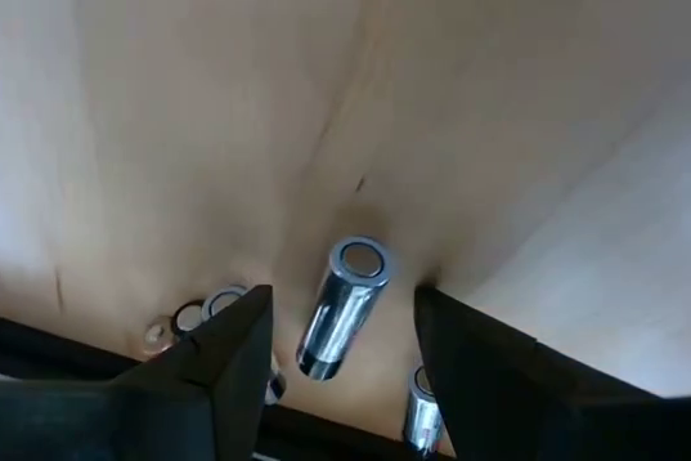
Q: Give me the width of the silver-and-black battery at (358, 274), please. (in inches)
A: ~0.5 in
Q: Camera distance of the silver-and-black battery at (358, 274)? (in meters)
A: ~0.094 m
